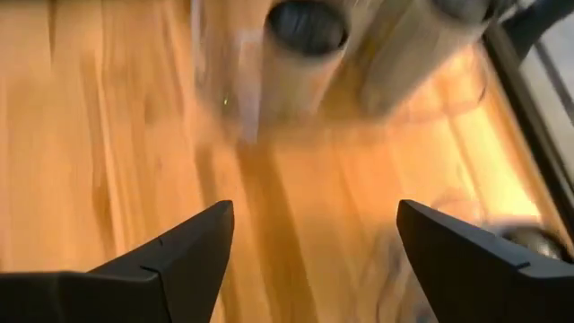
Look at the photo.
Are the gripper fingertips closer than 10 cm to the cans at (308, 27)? No.
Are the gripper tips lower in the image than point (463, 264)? No.
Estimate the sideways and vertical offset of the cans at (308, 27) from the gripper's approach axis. Right 0.3 cm, then up 7.8 cm.
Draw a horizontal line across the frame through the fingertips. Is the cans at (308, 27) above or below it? Above.
